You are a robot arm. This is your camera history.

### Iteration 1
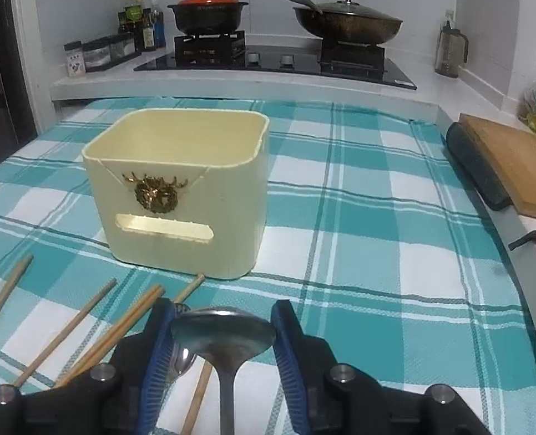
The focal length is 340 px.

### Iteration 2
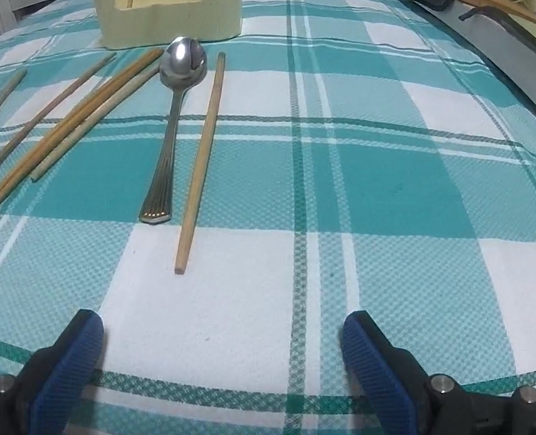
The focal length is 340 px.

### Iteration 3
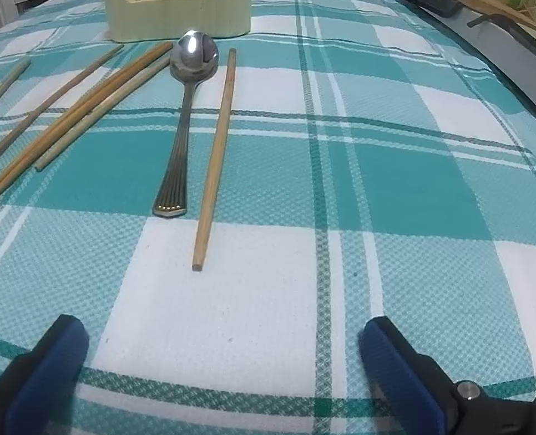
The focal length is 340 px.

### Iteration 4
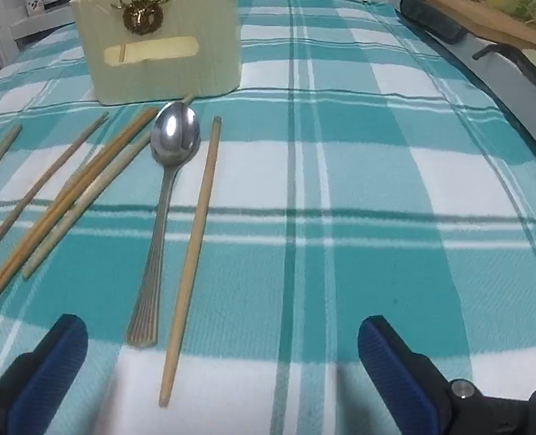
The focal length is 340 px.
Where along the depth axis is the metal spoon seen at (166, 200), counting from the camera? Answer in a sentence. The depth of the metal spoon seen at (166, 200) is 22.0 centimeters.
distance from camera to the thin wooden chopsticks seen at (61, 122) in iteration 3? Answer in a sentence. In camera coordinates, the thin wooden chopsticks seen at (61, 122) in iteration 3 has a depth of 19.5 centimeters.
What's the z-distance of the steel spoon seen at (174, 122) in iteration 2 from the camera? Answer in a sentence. The steel spoon seen at (174, 122) in iteration 2 lies at roughly 21.5 centimeters from the camera.
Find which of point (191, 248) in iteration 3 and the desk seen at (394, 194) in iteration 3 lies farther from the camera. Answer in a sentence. Of the pair point (191, 248) in iteration 3 and the desk seen at (394, 194) in iteration 3, the one farther out is the desk seen at (394, 194) in iteration 3.
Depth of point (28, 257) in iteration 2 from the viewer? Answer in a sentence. Point (28, 257) in iteration 2 lies at roughly 13.7 centimeters from the camera.
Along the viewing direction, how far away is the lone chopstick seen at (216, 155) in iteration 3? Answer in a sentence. Along the camera's viewing axis, the lone chopstick seen at (216, 155) in iteration 3 is 18.0 centimeters out.
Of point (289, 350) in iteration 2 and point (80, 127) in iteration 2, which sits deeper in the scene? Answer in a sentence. Of point (289, 350) in iteration 2 and point (80, 127) in iteration 2, the one farther from the camera is point (80, 127) in iteration 2.
